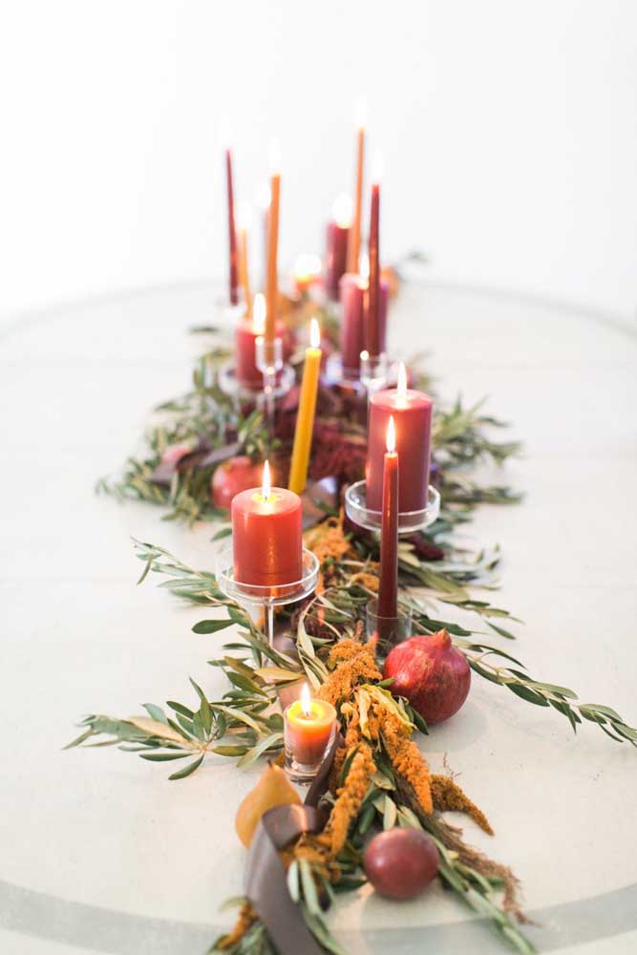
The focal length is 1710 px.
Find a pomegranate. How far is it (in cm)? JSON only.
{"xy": [430, 675], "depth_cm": 157.6}
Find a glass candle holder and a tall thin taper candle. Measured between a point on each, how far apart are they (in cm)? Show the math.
Glass candle holder: at (307, 736), depth ~ 150.2 cm
Tall thin taper candle: at (272, 256), depth ~ 216.8 cm
Offset in the image plane ~ 51.0 cm
Depth offset = 216.8 - 150.2 = 66.6 cm
Total distance = sqrt(offset in the image plane**2 + depth offset**2) = sqrt(51.0**2 + 66.6**2) = 83.9 cm
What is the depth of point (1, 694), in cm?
168.2
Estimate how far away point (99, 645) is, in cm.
176.9
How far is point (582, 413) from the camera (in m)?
2.458
